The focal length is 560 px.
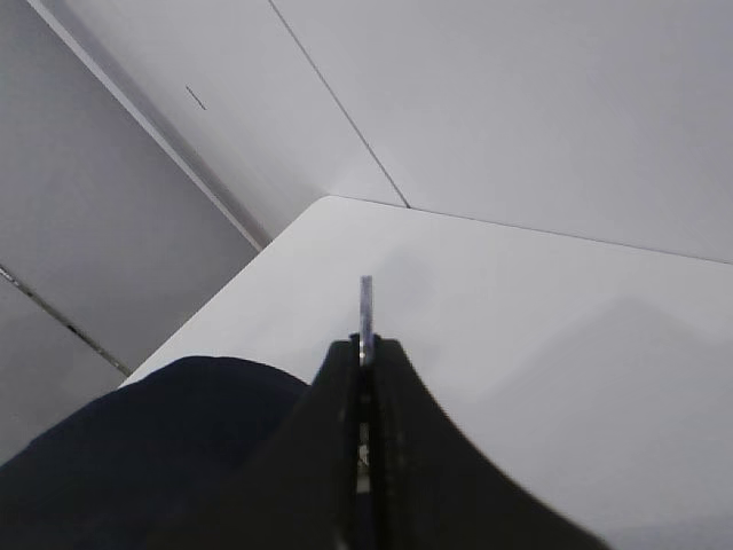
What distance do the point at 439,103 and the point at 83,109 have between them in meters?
0.83

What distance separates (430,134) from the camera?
1.543 feet

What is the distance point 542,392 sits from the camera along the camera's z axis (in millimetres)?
343

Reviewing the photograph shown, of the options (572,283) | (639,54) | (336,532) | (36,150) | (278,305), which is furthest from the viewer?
(36,150)

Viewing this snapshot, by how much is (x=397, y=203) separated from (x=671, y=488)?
0.40 m

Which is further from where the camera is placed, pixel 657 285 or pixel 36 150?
pixel 36 150

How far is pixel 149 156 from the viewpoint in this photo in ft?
3.61

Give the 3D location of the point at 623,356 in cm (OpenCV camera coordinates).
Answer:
(14.8, 6.0, 33.0)

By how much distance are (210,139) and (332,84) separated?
47.3 cm

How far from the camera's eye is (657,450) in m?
0.28

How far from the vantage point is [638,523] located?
263 millimetres

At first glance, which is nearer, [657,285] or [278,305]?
[657,285]

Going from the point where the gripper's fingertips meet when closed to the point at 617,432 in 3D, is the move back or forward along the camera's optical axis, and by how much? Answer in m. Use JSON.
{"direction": "forward", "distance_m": 0.178}

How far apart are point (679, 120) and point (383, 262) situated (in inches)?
12.03

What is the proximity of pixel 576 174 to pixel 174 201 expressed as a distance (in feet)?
3.07

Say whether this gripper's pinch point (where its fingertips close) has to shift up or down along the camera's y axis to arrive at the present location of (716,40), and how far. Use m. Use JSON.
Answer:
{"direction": "up", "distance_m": 0.120}

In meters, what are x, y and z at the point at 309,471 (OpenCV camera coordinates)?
(-0.007, 0.027, 0.071)

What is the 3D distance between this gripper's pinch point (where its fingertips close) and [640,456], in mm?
226

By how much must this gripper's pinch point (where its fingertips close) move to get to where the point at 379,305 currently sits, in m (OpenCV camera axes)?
(0.011, 0.020, 0.381)

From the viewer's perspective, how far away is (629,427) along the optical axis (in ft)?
0.98

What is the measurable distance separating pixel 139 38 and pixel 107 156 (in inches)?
13.21

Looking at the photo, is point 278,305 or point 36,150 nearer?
point 278,305

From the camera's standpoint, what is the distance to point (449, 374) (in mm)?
397

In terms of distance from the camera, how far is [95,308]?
1075 mm

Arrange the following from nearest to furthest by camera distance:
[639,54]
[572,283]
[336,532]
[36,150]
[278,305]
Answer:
[336,532] < [639,54] < [572,283] < [278,305] < [36,150]

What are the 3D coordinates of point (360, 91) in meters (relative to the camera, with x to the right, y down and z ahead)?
(-0.008, -0.143, 0.494)

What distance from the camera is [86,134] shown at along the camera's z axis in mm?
1025
